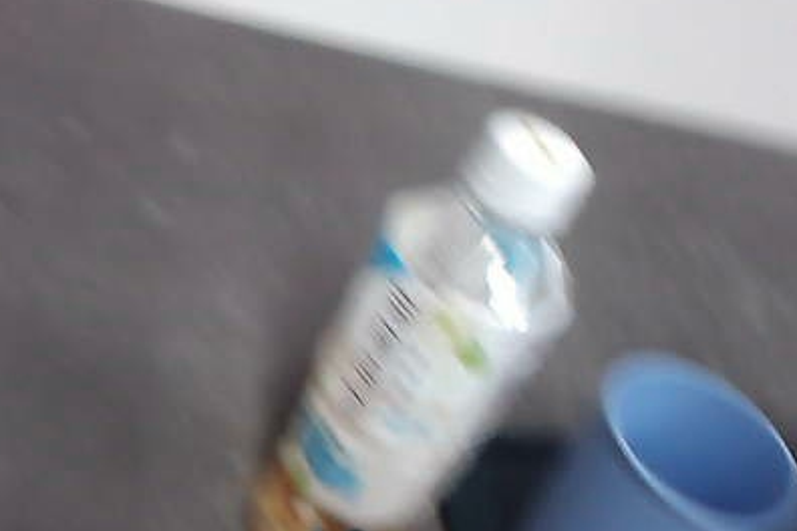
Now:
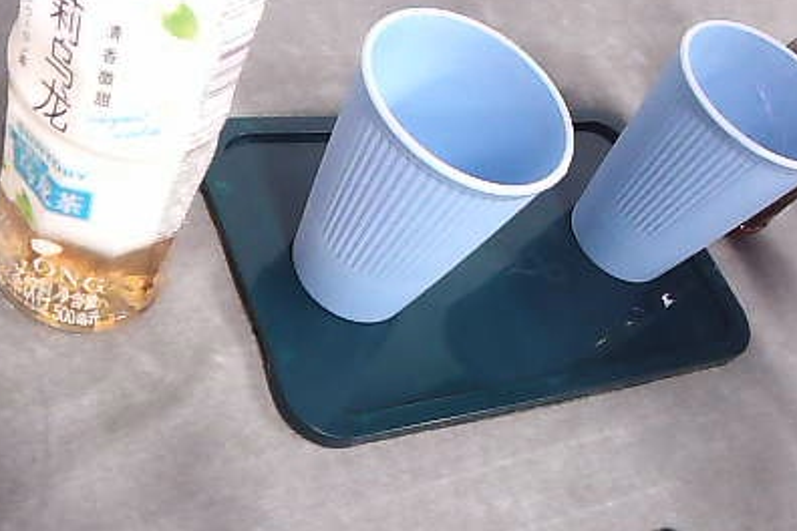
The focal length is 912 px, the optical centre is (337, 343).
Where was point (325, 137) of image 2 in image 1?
[549, 454]
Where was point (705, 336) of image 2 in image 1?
out of view
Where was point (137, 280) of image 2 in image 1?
out of view
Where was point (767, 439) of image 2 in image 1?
out of view
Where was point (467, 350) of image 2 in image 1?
out of view
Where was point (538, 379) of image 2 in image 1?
out of view
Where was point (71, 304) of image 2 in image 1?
out of view
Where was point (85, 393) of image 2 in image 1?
out of view
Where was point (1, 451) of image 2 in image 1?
out of view
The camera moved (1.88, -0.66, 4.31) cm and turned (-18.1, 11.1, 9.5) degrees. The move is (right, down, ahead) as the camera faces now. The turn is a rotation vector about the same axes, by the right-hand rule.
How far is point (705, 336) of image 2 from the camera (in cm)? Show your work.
Same point in image 1: out of view, so can't triangulate
Depth by eye: about 46.6 cm
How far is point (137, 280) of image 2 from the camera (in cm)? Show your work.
Same point in image 1: out of view, so can't triangulate
Depth by eye: about 32.3 cm
